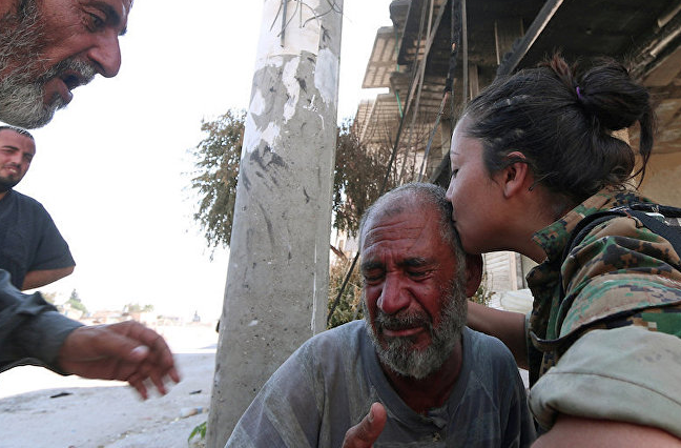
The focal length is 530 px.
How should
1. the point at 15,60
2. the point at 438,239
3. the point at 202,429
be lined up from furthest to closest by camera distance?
the point at 202,429, the point at 438,239, the point at 15,60

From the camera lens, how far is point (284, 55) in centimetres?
246

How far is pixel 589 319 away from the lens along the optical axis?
0.86m

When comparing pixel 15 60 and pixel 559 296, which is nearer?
pixel 559 296

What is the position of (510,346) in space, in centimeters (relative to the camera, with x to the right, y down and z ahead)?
(68, 48, 209)

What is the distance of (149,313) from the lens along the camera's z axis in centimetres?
3814

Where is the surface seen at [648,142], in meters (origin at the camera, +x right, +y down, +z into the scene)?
(1.04, -0.27, 1.68)

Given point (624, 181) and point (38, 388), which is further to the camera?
point (38, 388)

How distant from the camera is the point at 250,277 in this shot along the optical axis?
2.25 metres

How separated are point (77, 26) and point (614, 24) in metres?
5.41

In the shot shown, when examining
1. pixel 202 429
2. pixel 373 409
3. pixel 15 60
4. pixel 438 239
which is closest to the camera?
pixel 373 409

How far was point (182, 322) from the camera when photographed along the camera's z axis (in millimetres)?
51804

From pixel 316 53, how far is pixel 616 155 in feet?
4.83

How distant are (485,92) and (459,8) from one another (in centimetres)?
146

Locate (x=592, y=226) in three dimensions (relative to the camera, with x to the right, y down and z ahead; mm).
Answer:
(554, 5, 1116)

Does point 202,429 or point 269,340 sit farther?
point 202,429

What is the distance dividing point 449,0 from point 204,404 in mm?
7114

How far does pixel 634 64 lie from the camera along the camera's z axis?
5680mm

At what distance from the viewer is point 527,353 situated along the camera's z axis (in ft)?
6.62

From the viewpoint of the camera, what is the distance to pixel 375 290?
193 centimetres

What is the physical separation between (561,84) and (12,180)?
333 centimetres

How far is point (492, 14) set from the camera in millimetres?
8015

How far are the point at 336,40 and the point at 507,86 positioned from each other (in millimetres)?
1182
